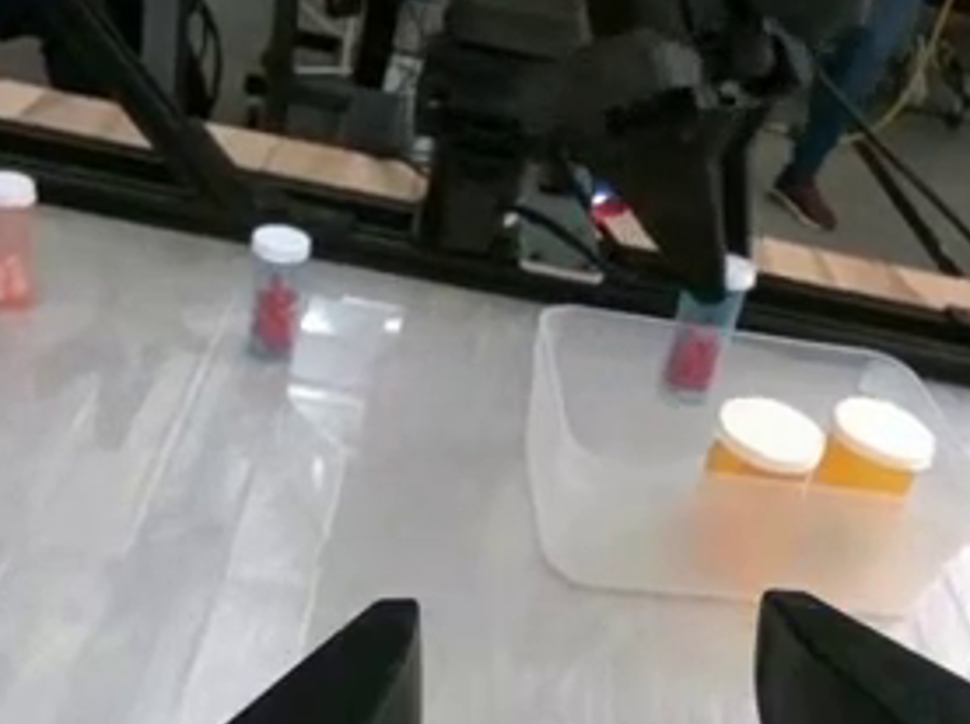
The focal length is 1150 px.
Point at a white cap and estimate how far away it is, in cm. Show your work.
Position in the image: (772, 435)
Edges: (721, 410), (821, 460)
Size in the image = √((821 − 721)² + (460 − 410)²) = 112 px
Actual size ≈ 4.4 cm
Distance = focal length × actual size ÷ size in the image = 1150 × 4.4 ÷ 112 = 45.2 cm
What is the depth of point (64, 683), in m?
0.37
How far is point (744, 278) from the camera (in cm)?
43.9
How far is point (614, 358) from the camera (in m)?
0.54
